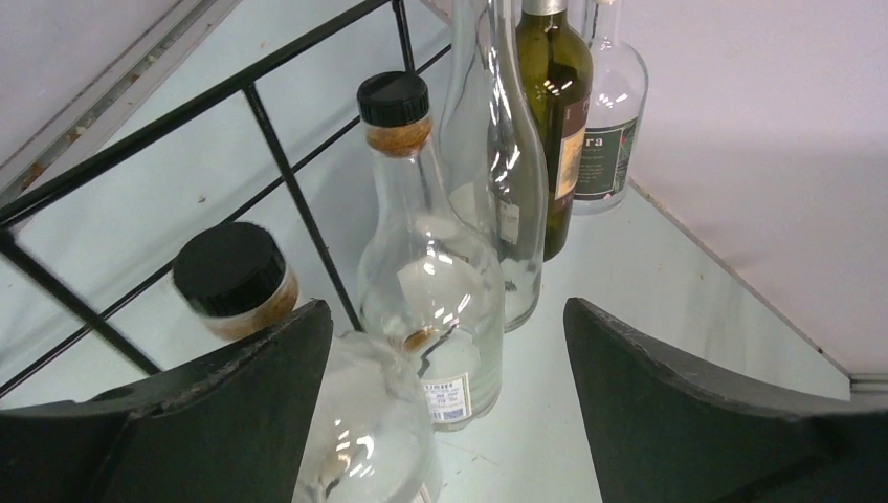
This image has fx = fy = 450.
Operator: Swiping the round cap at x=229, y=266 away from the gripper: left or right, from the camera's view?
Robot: left
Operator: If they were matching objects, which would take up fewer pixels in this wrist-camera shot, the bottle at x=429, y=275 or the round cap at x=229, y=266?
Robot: the bottle
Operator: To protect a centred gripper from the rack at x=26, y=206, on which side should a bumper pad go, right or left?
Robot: left
